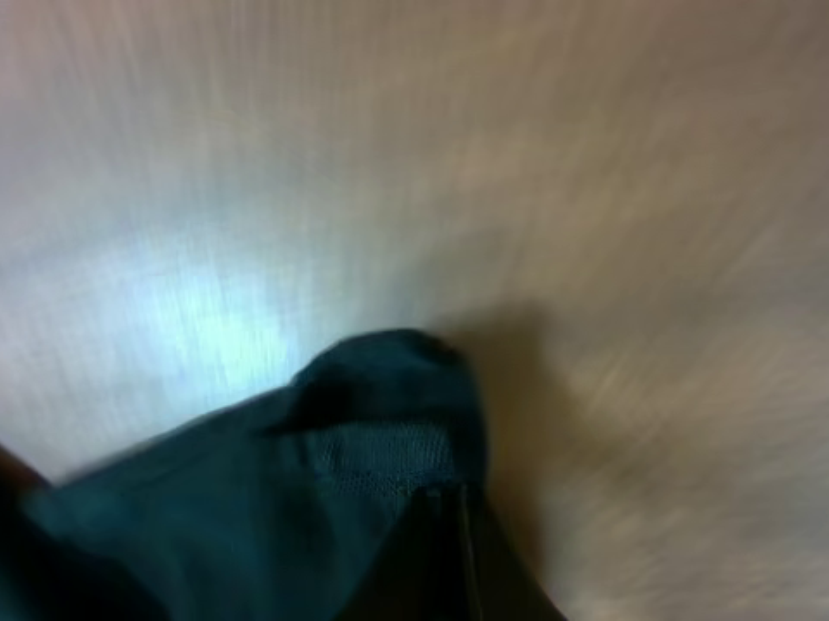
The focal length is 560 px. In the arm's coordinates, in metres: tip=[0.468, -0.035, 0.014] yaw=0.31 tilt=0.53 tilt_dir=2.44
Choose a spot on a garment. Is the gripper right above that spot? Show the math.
Garment: at (301, 511)
Going straight down, the gripper lands at: (478, 478)
Gap right in the picture ≈ -0.045 m
Gap up in the picture ≈ -0.013 m
Picture right, in the arm's axes = (cos(yaw), sin(yaw)) = (cos(0.31), sin(0.31)) = (0.952, 0.305)
Picture up, in the arm's axes = (-sin(yaw), cos(yaw)) = (-0.305, 0.952)
Move = gap right × picture right + gap up × picture up = -0.045 × (0.952, 0.305) + (-0.013) × (-0.305, 0.952) = (-0.039, -0.026) m
New position = tip + move = (0.468, -0.035) + (-0.039, -0.026) = (0.429, -0.061) m
Distance to move = √((-0.039)² + (-0.026)²) = 0.047 m
Lined up (within 0.02 m)? 0.047 ≥ 0.02, so no
